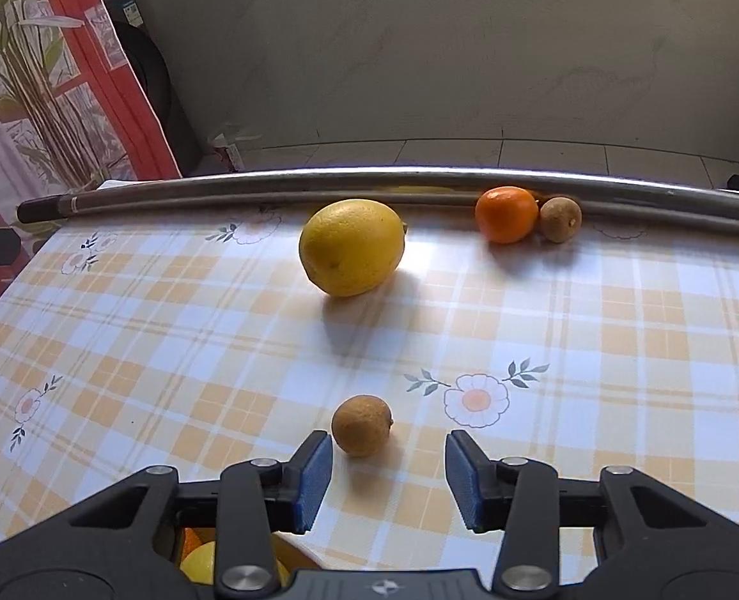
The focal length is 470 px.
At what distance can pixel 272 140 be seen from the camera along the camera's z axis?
61.79 inches

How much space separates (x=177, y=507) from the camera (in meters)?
0.08

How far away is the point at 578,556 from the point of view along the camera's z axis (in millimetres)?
156

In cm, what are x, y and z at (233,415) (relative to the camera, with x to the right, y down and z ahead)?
(-7.5, 6.2, 24.7)

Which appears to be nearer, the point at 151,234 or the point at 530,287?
the point at 530,287

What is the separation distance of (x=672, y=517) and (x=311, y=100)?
60.00 inches

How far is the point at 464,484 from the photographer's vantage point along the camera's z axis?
4.01 inches

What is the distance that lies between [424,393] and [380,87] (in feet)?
4.18

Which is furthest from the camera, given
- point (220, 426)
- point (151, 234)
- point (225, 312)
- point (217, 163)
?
point (217, 163)

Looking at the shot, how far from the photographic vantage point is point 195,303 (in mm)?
321

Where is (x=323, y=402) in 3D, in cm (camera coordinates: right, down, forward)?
(-2.4, 5.3, 24.0)

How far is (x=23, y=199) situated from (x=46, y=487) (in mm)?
693

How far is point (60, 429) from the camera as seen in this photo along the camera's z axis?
26.8 centimetres

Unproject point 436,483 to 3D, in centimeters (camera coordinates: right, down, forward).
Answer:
(2.9, 8.0, 19.7)

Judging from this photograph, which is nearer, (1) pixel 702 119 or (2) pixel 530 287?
(2) pixel 530 287

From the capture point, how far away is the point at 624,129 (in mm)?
1133

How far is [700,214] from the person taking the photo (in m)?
0.25

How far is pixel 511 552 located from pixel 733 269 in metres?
0.27

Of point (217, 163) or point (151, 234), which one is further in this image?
point (217, 163)

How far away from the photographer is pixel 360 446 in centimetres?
20.4

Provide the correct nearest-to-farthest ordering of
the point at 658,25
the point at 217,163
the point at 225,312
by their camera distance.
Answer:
the point at 225,312 < the point at 658,25 < the point at 217,163

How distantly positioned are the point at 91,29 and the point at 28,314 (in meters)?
0.66

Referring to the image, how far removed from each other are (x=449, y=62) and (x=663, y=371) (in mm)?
1204
